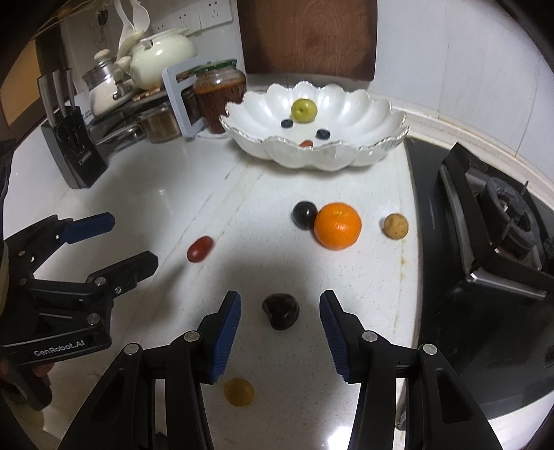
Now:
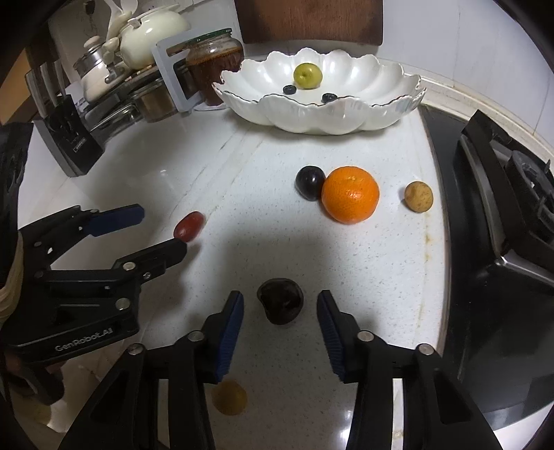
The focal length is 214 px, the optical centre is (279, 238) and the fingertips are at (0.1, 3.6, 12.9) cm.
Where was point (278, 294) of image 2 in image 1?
[280, 305]
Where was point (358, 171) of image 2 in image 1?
[345, 207]
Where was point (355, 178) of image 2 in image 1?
[342, 213]
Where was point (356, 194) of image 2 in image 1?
[342, 226]
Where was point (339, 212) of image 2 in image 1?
[328, 240]
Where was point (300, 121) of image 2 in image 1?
[297, 160]
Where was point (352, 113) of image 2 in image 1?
[342, 154]
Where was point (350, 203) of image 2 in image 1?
[337, 233]
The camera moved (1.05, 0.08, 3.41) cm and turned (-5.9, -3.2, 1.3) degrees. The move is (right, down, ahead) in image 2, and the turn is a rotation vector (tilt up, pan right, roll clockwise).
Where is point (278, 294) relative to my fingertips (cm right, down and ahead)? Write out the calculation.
Match in image 1: (280, 305)
Lens distortion: small
Without the rotation = (280, 305) rotated by (5.9, 3.2, -1.3) degrees = (293, 281)
Parallax in x = 293 - 278 = 15 px
Pixels from centre = 293 - 279 = 14 px
Depth = (focal length * move right - pixels from centre * move ahead) / parallax = (214 * 1.05 - 14 * 3.41) / 15 = (224.7 - 47.74) / 15 = 176.96 / 15 = 11.8 cm
Right of the camera = (x - centre x) * depth / focal length = (278 - 279) * 11.8 / 214 = -0.1 cm
Down from the camera = (y - centre y) * depth / focal length = (294 - 238) * 11.8 / 214 = 3.1 cm
Offset = (right, down, depth) - fingertips = (-0.1, 3.1, 11.8) - (0.1, 3.6, 12.9) = (-0.2, -0.5, -1.1) cm
Would the fingertips close on that exact spot? yes
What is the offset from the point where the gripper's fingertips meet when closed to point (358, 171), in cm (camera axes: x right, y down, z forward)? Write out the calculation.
Match in image 1: (345, 207)
Lens distortion: too large to triangulate
Estimated depth ~ 14.4 cm
Right of the camera ~ 5.8 cm
Down from the camera ~ -4.9 cm
Offset = (right, down, depth) - fingertips = (5.8, -4.9, 14.4) - (0.1, 3.6, 12.9) = (5.7, -8.5, 1.5) cm
Would the fingertips close on that exact spot? no
